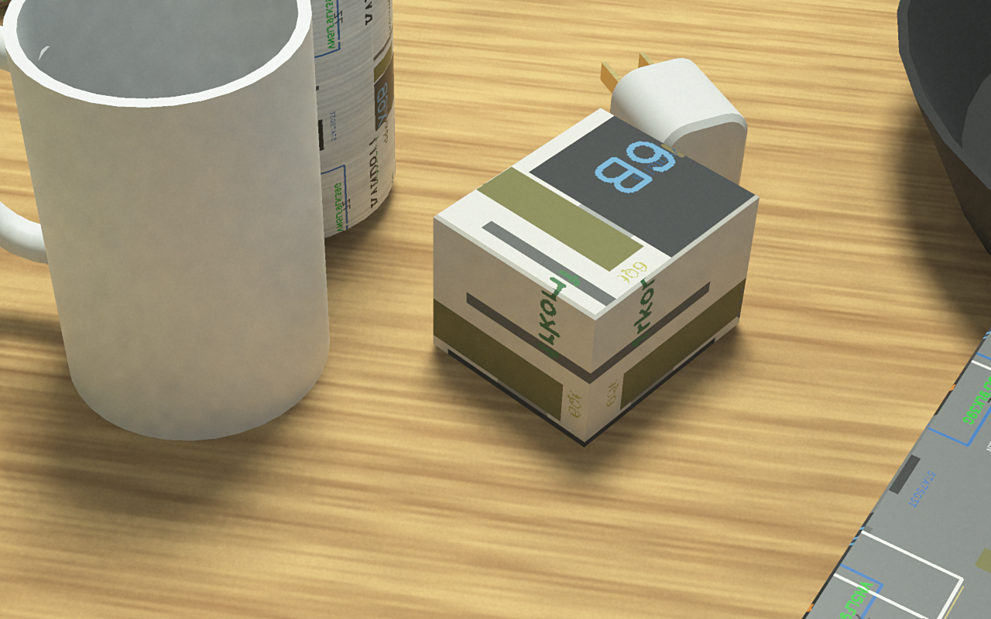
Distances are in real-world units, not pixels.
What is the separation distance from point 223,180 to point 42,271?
0.119 metres

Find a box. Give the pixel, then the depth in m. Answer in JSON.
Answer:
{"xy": [591, 272], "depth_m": 0.427}

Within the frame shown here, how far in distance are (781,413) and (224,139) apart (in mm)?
165

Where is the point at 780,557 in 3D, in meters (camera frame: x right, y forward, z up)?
(0.068, 0.423, -0.059)

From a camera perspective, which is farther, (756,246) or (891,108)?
(891,108)

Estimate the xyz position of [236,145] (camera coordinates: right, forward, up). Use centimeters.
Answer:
(-5.7, 38.9, 3.6)

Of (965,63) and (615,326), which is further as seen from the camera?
(965,63)

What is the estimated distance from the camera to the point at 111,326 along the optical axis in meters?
0.422

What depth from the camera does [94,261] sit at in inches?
16.10

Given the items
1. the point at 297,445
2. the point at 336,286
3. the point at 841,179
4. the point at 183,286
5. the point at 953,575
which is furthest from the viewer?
the point at 841,179

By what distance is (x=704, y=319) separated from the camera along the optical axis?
463 millimetres

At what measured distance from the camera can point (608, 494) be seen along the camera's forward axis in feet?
1.430

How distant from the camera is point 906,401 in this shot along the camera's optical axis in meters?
0.462

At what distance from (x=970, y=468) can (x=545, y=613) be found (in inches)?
4.09

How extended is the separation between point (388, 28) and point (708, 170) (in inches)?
3.72

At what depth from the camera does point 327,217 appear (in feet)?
1.609

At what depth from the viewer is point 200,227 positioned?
399 mm

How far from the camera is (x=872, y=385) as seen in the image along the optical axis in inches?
18.34
